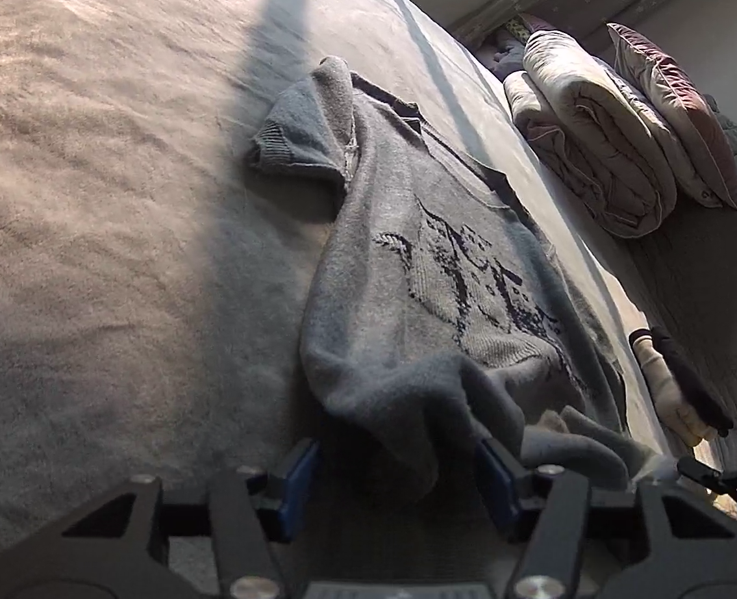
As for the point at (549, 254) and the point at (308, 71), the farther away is the point at (549, 254).
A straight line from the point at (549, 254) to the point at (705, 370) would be 69.3 cm long.
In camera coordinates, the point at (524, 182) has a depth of 76.7 cm.
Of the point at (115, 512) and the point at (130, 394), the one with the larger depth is the point at (130, 394).
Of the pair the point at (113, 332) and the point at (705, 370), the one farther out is the point at (705, 370).
